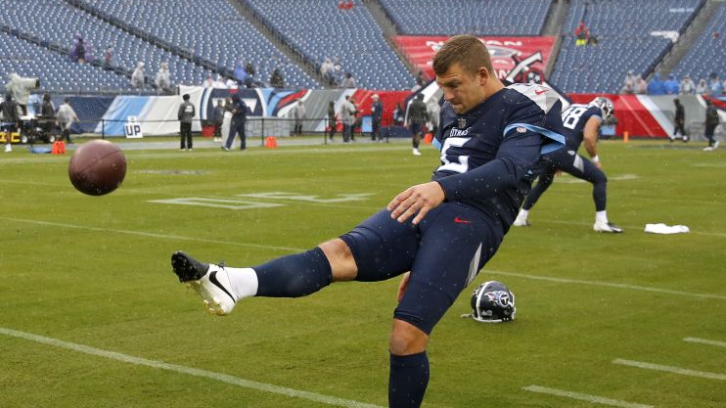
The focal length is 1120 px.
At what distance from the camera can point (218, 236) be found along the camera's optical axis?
11.8 m

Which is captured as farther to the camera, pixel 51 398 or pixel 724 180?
pixel 724 180

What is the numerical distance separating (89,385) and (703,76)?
4362cm

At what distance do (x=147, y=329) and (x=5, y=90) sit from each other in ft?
95.5

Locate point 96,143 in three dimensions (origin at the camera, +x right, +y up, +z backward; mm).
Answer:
(-1502, 342, -6324)

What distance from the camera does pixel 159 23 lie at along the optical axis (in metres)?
47.7

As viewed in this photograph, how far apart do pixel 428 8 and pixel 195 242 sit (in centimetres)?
4399

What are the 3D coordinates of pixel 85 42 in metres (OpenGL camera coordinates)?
(-10.68, 6.22, -43.23)

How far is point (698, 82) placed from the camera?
4557 cm

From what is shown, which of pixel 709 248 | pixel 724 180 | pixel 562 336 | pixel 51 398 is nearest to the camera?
pixel 51 398

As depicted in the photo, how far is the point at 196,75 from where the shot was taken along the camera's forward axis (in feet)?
142

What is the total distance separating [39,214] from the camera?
13466mm

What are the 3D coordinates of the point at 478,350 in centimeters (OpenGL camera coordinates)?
(69, -87, -665)

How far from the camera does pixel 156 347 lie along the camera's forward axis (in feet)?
21.5

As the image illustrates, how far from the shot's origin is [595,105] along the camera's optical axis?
1241cm

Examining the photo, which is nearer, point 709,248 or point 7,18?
point 709,248

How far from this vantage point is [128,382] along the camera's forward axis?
5762 millimetres

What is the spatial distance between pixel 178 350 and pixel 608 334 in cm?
272

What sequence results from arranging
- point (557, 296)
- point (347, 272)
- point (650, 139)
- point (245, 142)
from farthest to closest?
point (650, 139) → point (245, 142) → point (557, 296) → point (347, 272)

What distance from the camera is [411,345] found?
4.26 metres

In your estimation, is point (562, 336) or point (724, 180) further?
point (724, 180)

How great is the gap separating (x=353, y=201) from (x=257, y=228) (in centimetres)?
345

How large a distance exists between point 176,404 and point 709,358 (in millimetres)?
3134
